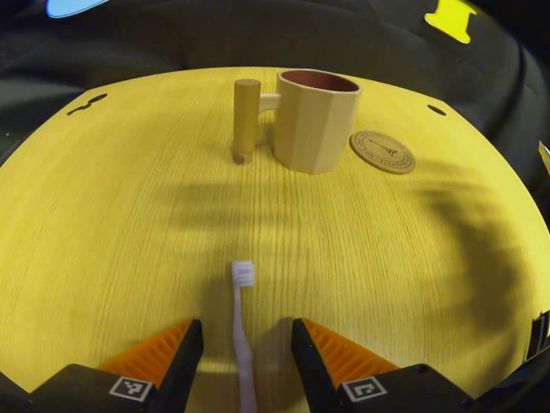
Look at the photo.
the tabletop located at <86, 236> depth (from camera)	16.8 cm
the tabletop located at <86, 236> to the toothbrush located at <243, 347> dist	17.8 cm
depth order the point at <397, 372> vs the toothbrush located at <243, 347> - farther	the toothbrush located at <243, 347>
the point at <312, 312> camera depth	14.8 cm
depth of the point at <45, 204>	18.6 cm
the point at <351, 346>-to-point at <319, 187> depth gap	12.6 cm
camera depth of the point at <181, 143>	26.0 cm
